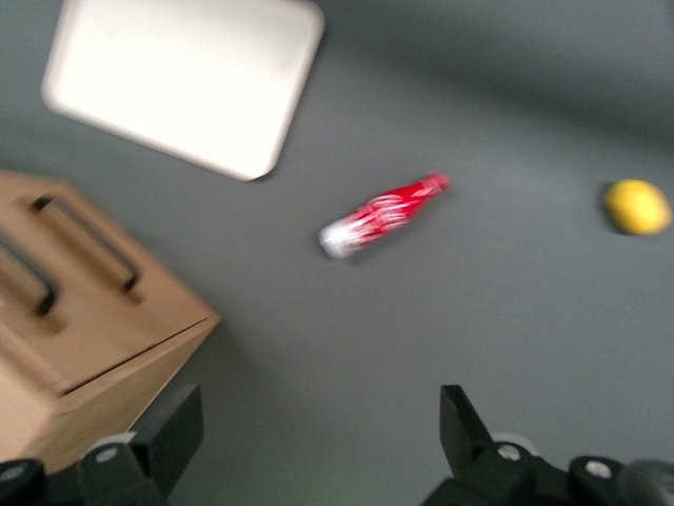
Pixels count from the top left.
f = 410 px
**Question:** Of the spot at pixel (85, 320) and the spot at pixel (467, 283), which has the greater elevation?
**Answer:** spot at pixel (85, 320)

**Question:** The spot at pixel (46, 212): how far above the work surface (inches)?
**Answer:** 4.8

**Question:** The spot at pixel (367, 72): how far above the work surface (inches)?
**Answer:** 0.0

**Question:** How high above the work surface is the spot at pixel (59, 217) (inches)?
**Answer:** 4.5

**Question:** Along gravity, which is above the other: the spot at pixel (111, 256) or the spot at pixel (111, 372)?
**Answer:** spot at pixel (111, 372)

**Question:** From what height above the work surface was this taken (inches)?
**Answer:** 24.5

